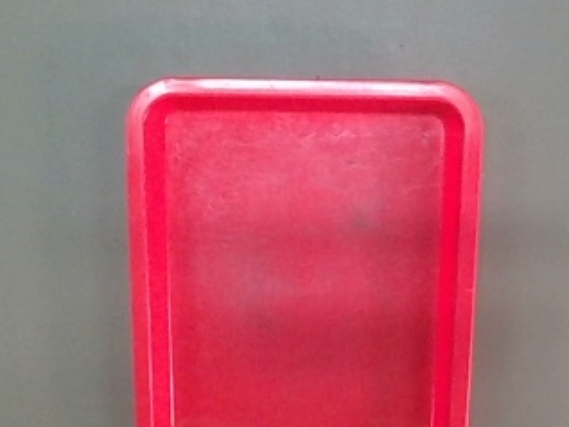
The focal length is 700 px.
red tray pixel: x=304, y=284
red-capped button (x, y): red-capped button not visible
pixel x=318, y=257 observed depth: 55.7 centimeters
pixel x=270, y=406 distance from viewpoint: 57.7 centimeters
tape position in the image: no tape visible
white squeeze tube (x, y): white squeeze tube not visible
